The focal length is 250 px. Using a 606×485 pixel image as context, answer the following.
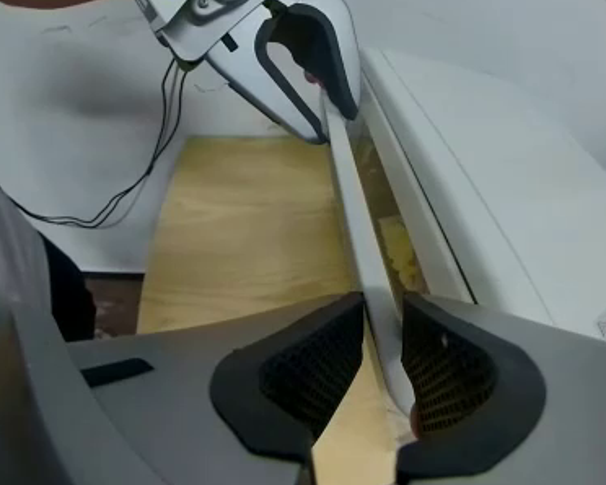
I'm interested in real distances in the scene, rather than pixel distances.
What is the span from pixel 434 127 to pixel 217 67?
152 mm

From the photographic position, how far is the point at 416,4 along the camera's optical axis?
0.264 m

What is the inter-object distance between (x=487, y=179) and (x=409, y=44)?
0.408 m

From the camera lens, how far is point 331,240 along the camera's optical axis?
0.415m

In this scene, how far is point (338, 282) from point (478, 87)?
0.333 metres

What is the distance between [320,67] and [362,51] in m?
0.102

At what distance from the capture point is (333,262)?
1.298 ft

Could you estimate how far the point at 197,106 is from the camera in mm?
456

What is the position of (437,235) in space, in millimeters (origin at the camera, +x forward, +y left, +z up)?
(120, -71, 1)

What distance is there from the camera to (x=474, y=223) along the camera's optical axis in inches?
4.15

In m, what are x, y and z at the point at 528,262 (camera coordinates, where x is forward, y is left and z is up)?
(0.093, -0.110, -0.018)

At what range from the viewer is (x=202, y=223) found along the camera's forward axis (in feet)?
1.375

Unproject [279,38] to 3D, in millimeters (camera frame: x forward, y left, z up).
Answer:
(166, 31, 166)

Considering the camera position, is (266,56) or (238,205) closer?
(266,56)

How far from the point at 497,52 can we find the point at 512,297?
0.596 m

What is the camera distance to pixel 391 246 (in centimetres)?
27.6

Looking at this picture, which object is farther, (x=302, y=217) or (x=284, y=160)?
(x=284, y=160)

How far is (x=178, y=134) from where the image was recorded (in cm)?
51.2

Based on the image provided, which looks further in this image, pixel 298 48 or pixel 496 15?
pixel 496 15

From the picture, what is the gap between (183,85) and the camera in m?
0.413

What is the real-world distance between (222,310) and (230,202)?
180mm

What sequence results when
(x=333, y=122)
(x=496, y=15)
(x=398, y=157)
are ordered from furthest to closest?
(x=496, y=15) > (x=333, y=122) > (x=398, y=157)

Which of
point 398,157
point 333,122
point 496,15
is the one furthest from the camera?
point 496,15
